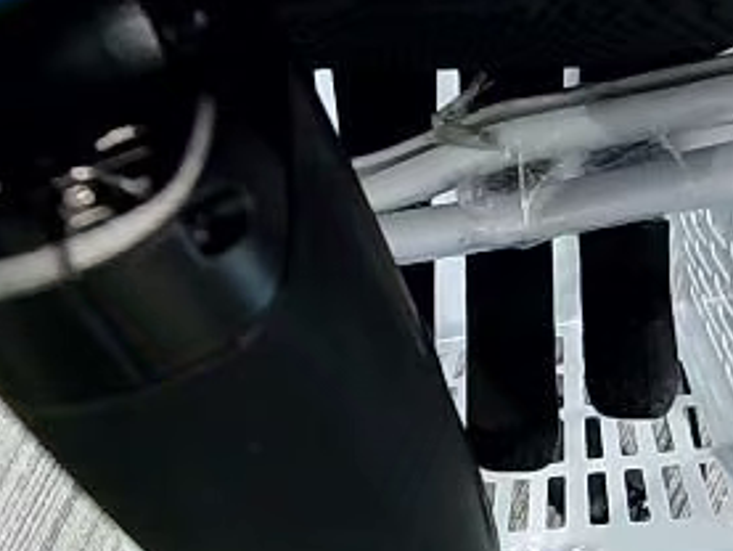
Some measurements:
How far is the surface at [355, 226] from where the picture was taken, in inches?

approx. 2.4 in

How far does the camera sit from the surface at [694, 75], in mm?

approx. 91 mm

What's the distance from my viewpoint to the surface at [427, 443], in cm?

approx. 7.0 cm

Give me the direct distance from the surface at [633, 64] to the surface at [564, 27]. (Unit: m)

approx. 0.018 m

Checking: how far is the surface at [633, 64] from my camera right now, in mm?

approx. 86 mm

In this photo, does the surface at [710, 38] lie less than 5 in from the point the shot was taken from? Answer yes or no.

yes

